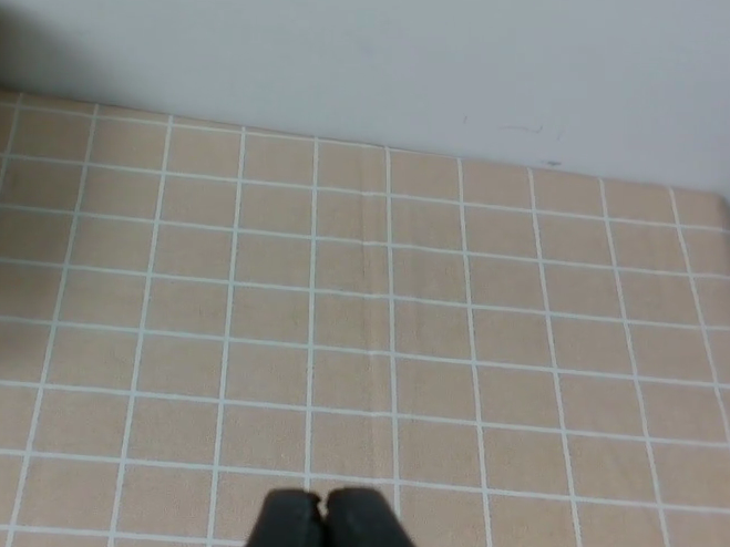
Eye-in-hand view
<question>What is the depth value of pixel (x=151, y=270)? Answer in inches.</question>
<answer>22.6 in</answer>
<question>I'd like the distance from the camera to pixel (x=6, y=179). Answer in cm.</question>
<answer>59.2 cm</answer>
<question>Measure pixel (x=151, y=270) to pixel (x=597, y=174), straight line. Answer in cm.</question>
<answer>30.5 cm</answer>
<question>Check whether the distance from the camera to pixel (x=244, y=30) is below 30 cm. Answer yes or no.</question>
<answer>No</answer>
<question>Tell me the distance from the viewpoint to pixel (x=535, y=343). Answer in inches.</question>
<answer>23.4 in</answer>
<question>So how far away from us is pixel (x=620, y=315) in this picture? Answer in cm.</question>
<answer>62.0 cm</answer>
